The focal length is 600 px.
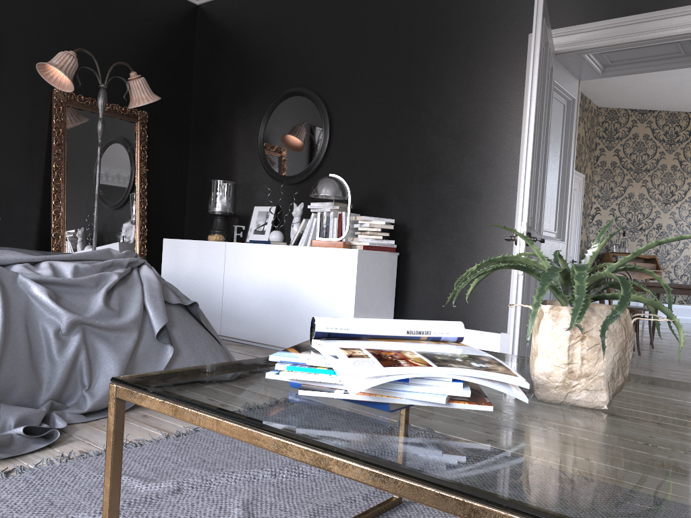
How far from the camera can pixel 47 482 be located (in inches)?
78.8

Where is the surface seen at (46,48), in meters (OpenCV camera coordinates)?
(-2.71, -2.01, 5.42)

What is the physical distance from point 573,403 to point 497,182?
3542 mm

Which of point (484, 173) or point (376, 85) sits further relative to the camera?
point (376, 85)

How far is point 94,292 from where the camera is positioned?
3.08 m

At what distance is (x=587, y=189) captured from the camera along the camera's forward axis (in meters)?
10.9

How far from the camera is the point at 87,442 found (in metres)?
2.44

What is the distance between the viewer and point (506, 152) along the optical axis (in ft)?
14.6

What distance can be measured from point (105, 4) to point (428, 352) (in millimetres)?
6044

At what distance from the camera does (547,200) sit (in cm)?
456

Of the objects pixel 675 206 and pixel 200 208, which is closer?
pixel 200 208

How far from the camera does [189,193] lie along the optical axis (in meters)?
6.72

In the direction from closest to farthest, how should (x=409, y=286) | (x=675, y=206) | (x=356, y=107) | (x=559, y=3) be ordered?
1. (x=559, y=3)
2. (x=409, y=286)
3. (x=356, y=107)
4. (x=675, y=206)

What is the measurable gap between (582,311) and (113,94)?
232 inches

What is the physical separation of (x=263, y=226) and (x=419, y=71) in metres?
2.10

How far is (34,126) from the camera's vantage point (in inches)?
212

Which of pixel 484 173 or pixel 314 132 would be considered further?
pixel 314 132

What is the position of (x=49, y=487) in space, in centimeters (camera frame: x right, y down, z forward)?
(-97, 71, 196)

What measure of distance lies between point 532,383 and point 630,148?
37.3 ft

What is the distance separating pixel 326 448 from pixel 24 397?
7.56 feet

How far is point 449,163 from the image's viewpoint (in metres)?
4.74

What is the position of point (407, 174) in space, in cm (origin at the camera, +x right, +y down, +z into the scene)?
(51, -81, 498)

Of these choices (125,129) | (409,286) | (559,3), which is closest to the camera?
(559,3)
